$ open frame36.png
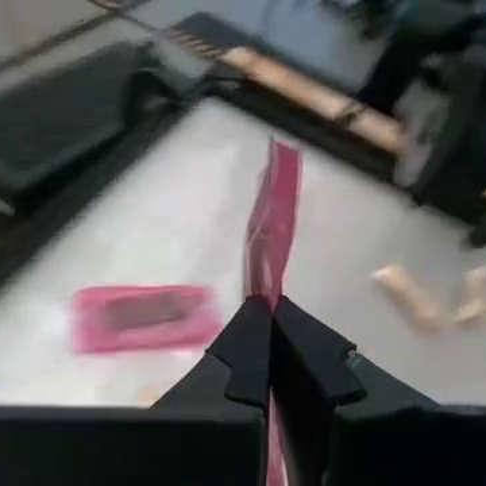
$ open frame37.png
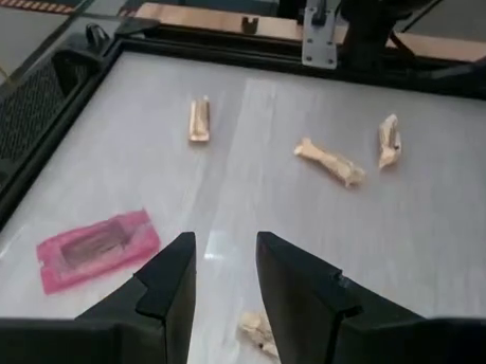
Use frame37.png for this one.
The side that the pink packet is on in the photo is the left.
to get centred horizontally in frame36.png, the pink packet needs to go right.
